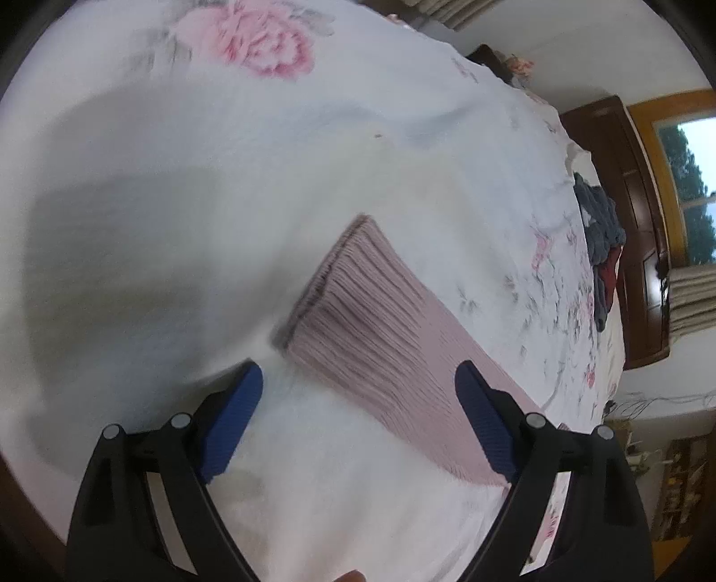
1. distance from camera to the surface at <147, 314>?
The surface at <147, 314> appears at a camera distance of 87 millimeters.
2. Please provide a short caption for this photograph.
Pink ribbed fabric on floral bedding
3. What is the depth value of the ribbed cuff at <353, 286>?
From where the picture was taken, the ribbed cuff at <353, 286> is about 150 millimeters away.
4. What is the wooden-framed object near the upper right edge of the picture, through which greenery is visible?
It is a window.
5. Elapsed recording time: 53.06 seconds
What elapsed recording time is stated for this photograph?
The stated elapsed recording time is 53.06 seconds.
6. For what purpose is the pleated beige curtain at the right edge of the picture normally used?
Blocking light and providing privacy
